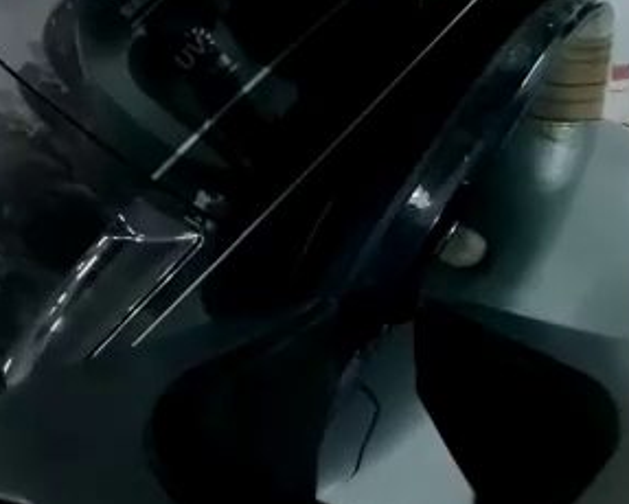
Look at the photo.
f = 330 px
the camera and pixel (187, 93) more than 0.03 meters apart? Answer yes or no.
yes
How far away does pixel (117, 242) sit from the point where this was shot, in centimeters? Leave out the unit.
9.7
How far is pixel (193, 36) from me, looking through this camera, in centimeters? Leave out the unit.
6.8
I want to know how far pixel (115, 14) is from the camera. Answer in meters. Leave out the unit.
0.056
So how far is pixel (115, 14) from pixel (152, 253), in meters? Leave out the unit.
0.075
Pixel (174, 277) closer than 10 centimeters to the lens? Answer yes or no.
no
